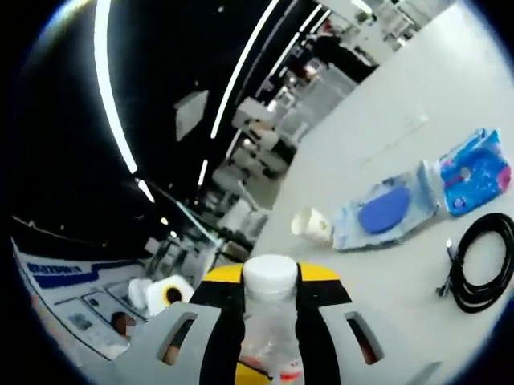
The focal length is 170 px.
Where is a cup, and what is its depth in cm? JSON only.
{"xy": [309, 224], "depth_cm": 30.5}
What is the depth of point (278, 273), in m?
0.092
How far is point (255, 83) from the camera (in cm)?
428.4
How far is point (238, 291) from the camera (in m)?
0.071
